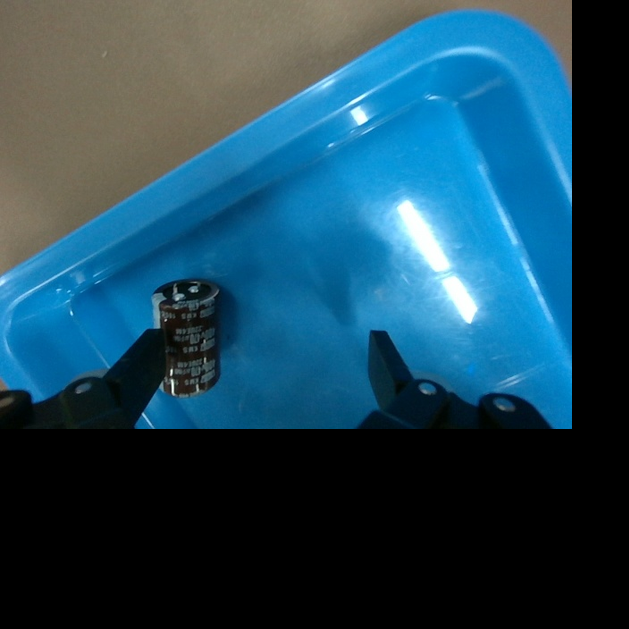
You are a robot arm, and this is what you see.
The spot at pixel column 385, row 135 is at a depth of 14.9 cm.
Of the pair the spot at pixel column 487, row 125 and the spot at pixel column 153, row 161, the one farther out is the spot at pixel column 153, row 161.
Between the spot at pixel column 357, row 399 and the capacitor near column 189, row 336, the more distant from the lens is the spot at pixel column 357, row 399.
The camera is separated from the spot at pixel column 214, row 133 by 15.8 cm.
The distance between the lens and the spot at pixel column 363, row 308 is 16.9 cm.
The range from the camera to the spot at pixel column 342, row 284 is 16.7 cm.
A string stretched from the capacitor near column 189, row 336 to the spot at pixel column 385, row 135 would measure 12.2 cm.
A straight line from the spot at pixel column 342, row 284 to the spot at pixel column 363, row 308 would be 1.6 cm long.
